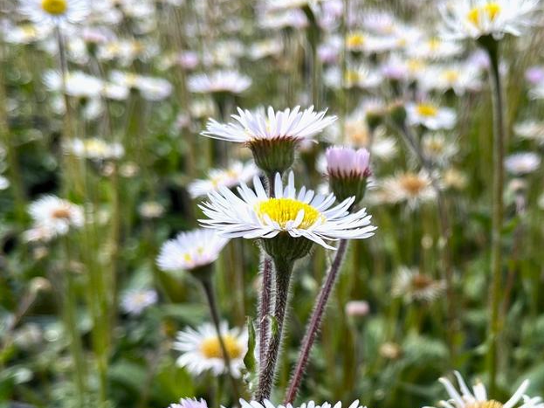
- Pixel <285, 201> and the hairy flower stem near <494, 216>: which is further from the camera?
- the hairy flower stem near <494, 216>
- Pixel <272, 291> and pixel <422, 287>: which is further from the camera?
- pixel <422, 287>
- Measure pixel <285, 201> to the hairy flower stem near <494, 216>, straight line.
- 13.8 centimeters
